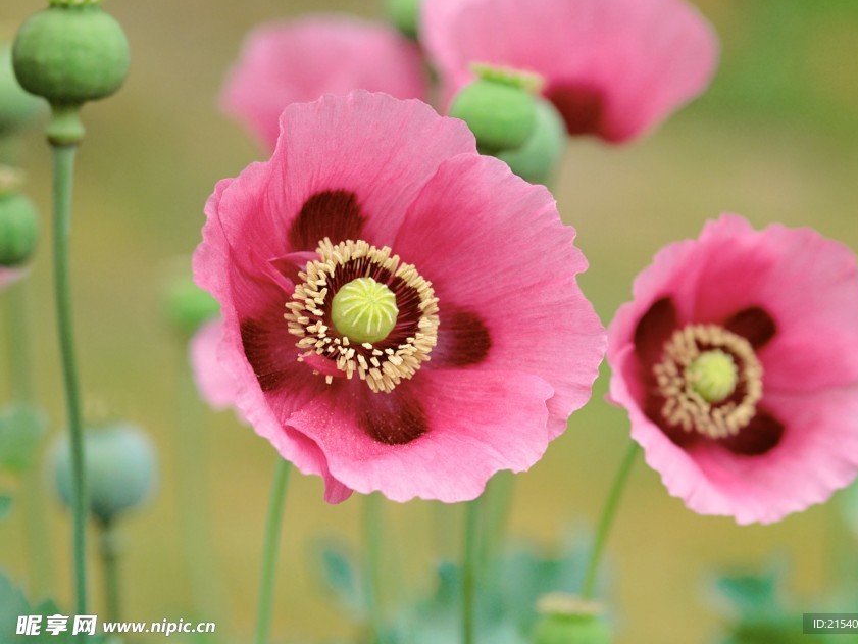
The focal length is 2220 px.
depth to the green stem at (69, 370) ... 20.4 inches
measured depth of the green seed pod at (71, 54) ... 20.0 inches
the green seed pod at (71, 54) width (real) ... 1.0 inches
the yellow stamen ring at (357, 351) est. width ... 1.4 inches
